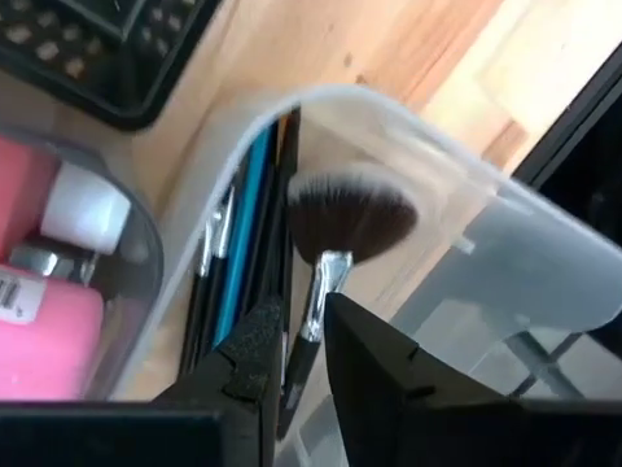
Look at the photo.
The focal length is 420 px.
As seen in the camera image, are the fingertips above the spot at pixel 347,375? Yes.
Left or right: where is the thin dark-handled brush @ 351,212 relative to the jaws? Going by the photo, right.
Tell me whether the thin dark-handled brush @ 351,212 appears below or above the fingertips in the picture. In the picture, the thin dark-handled brush @ 351,212 is above the fingertips.
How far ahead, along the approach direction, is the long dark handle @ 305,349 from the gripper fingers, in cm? The long dark handle @ 305,349 is 7 cm ahead.
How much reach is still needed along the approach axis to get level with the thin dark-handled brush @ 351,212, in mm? Close to 65 mm.
